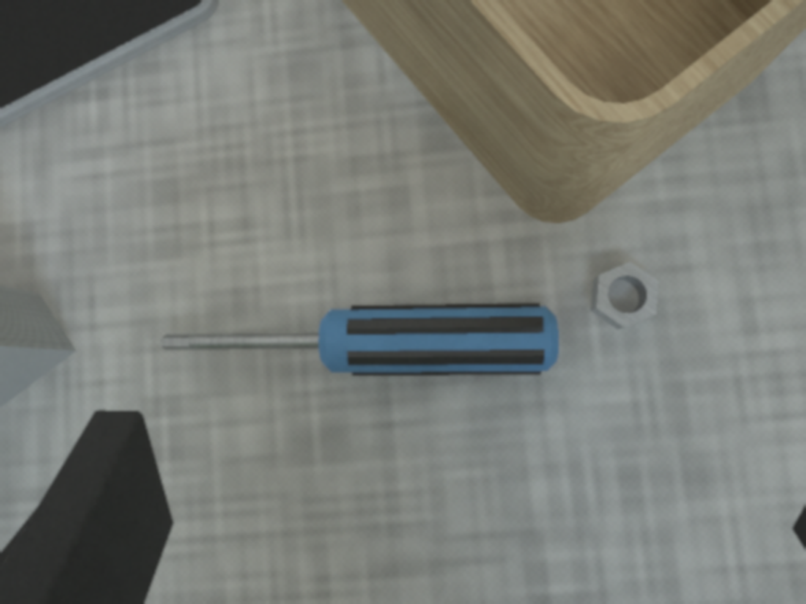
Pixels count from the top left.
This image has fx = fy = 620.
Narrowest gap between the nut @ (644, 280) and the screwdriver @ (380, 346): 14 mm
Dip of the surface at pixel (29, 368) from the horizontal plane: 90 degrees
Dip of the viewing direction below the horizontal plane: 82 degrees
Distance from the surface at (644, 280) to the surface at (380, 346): 90 mm
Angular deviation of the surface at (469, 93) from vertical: 0 degrees
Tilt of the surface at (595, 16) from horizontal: 0 degrees
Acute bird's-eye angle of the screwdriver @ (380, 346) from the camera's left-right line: 0 degrees
